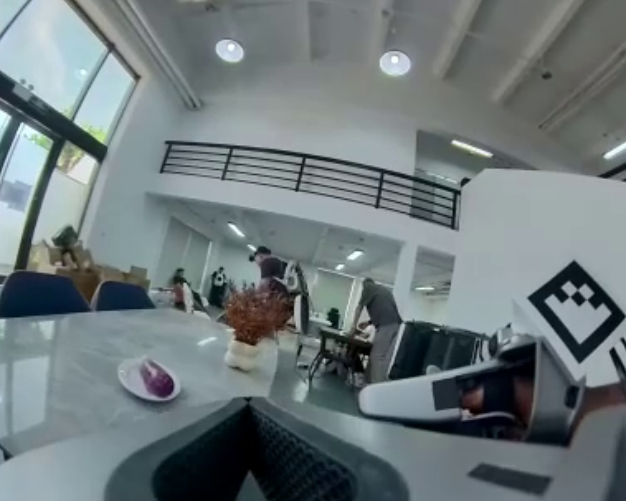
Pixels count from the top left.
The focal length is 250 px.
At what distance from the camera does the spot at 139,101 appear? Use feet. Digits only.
12.8
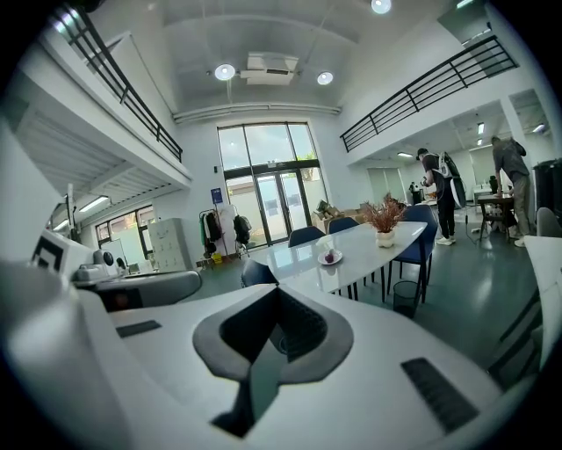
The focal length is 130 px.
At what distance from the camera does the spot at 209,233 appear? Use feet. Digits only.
10.6
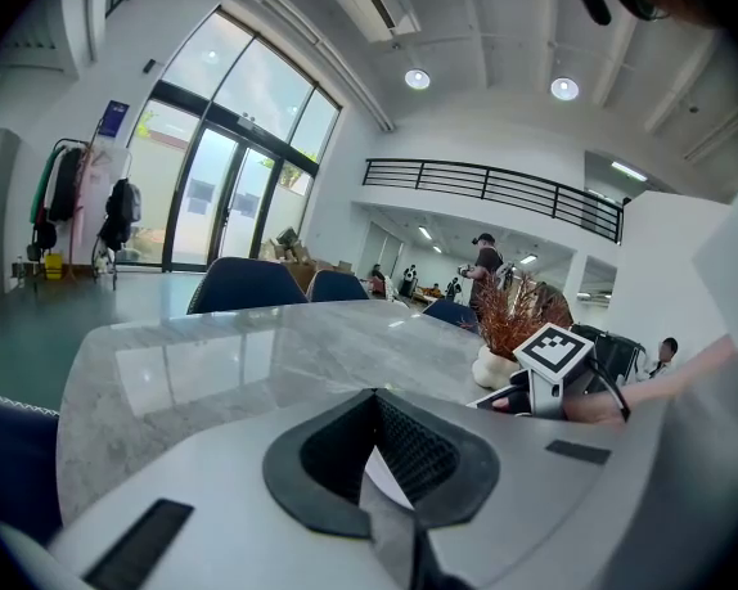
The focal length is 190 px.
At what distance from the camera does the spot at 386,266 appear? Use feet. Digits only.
25.0
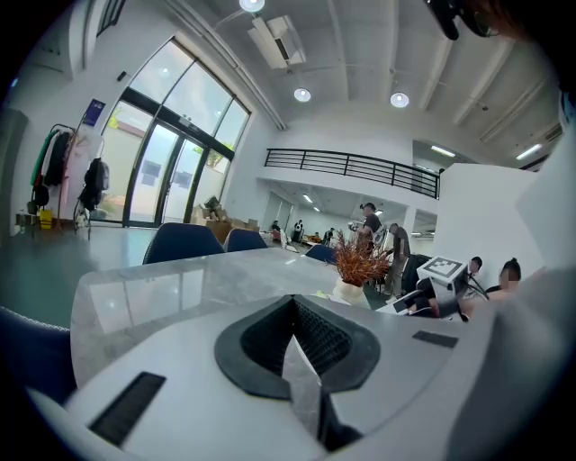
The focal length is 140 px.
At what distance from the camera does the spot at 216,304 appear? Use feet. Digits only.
1.0
